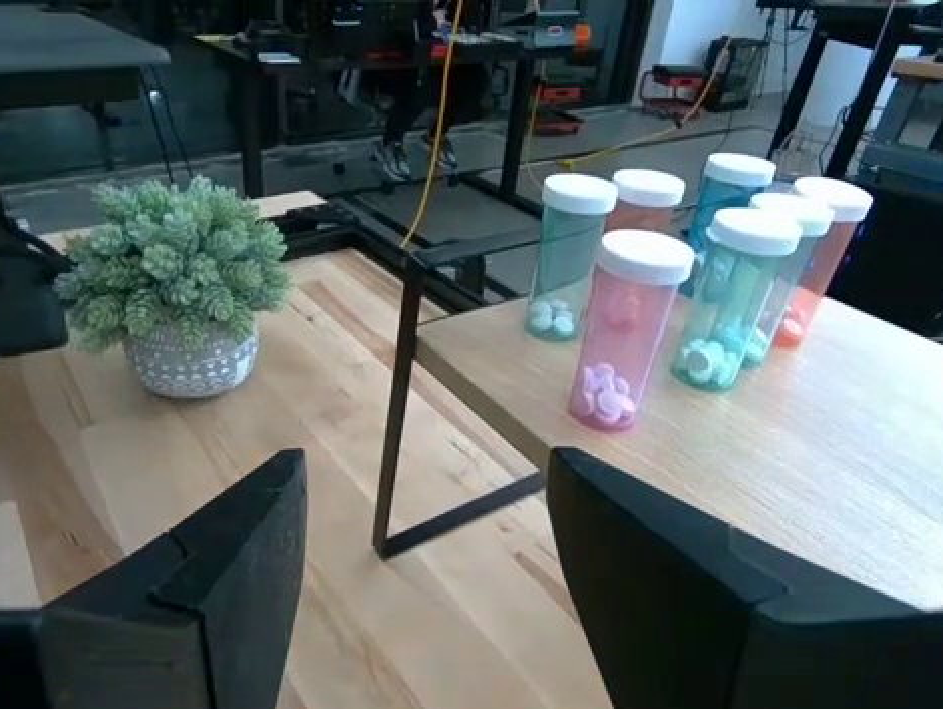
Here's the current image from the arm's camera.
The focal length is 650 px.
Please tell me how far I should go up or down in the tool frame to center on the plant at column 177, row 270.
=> Down: 30 millimeters
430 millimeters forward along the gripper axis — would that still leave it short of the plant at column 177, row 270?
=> No
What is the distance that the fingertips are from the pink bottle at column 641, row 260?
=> 105 millimeters
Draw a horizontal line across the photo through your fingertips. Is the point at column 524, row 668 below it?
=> Yes
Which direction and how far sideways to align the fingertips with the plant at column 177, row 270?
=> Left: 130 millimeters
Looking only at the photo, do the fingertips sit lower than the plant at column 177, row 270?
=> Yes
